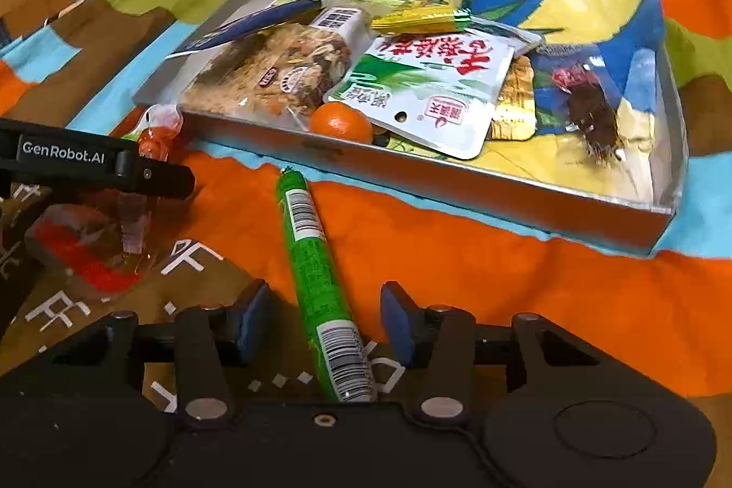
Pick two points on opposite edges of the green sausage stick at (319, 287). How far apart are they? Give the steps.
Physical span ≈ 1.7 cm
Edges: (296, 295), (339, 282)
Apparent span = √((339 - 296)² + (295 - 282)²) = 45 px
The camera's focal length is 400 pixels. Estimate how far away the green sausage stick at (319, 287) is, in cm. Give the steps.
Distance from the camera = focal length · physical span / apparent span = 400 · 1.7 / 45 = 15.1 cm
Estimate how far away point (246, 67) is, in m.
0.281
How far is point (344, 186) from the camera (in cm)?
20.6
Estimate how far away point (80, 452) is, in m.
0.040
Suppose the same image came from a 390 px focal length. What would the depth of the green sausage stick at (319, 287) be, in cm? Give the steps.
Distance from the camera = focal length · physical span / apparent span = 390 · 1.7 / 45 = 14.7 cm
